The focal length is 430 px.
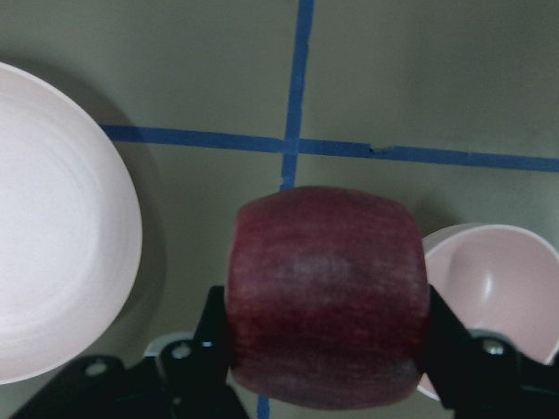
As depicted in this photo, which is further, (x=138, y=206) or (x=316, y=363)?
(x=138, y=206)

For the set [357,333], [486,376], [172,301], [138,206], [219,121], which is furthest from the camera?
[172,301]

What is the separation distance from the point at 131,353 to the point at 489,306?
25.8 centimetres

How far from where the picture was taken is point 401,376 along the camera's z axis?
0.125 meters

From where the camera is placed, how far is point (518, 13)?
27.9cm

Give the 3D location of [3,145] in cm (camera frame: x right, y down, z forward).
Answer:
(-16.7, -3.9, 26.2)

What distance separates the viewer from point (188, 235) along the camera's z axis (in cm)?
28.9

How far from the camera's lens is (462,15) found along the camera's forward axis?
27.6 centimetres

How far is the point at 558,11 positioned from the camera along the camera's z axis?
28.1 centimetres

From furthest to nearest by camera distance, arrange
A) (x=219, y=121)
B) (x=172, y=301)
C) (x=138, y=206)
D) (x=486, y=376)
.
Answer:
(x=172, y=301) > (x=219, y=121) > (x=138, y=206) > (x=486, y=376)

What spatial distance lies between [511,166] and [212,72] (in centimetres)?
21.7

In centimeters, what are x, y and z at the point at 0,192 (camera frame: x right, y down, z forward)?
(-17.2, -1.0, 26.8)

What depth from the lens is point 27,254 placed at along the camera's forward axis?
0.910 ft

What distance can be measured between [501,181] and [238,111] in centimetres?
19.3

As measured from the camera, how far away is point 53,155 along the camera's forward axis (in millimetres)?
264

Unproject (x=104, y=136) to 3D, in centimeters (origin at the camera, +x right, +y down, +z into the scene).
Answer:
(-9.8, -4.1, 24.3)

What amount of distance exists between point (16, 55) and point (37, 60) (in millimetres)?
12

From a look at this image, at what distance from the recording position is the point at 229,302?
0.129 metres

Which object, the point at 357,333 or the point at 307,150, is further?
the point at 307,150

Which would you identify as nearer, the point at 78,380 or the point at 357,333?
the point at 78,380

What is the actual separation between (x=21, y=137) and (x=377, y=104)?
22.3 cm

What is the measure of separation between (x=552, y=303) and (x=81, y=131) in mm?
314

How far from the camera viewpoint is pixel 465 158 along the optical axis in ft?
0.974
